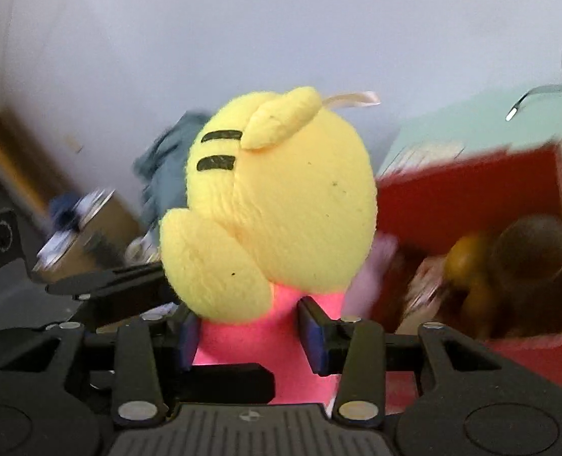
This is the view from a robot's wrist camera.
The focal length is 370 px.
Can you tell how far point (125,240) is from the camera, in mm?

1249 millimetres

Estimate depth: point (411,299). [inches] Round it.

14 inches

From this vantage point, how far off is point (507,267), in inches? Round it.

11 inches

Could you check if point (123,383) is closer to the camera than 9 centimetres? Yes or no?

yes

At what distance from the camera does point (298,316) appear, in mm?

140 millimetres

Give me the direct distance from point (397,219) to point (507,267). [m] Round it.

0.13 metres

